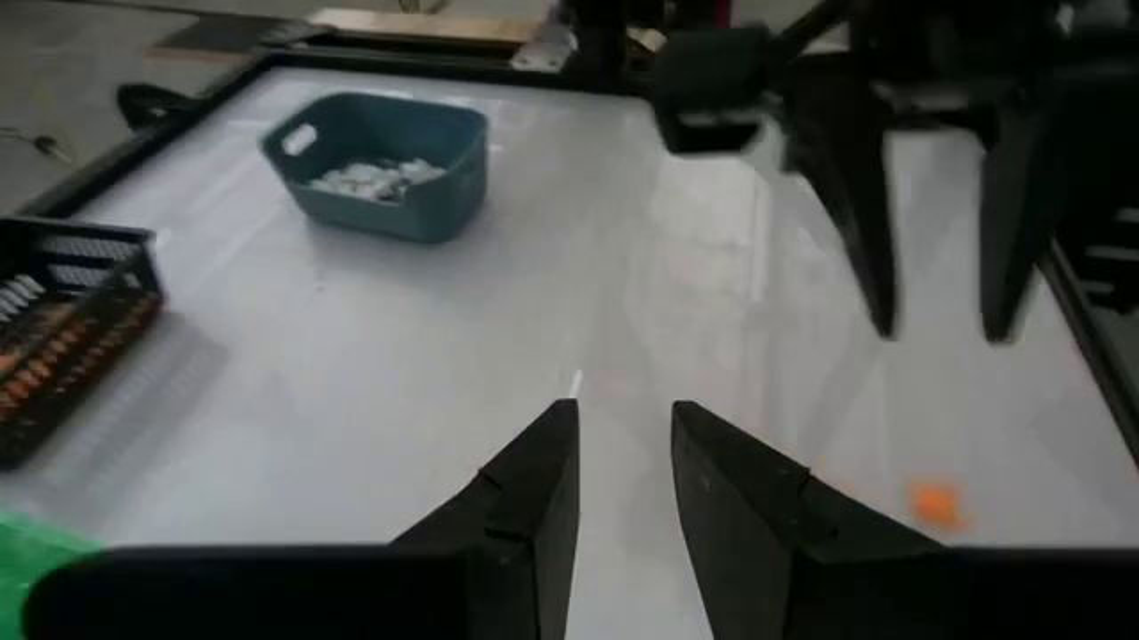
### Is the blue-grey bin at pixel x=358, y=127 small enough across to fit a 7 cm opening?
Nope

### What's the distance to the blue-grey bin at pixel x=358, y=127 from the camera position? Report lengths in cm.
Around 46.5 cm

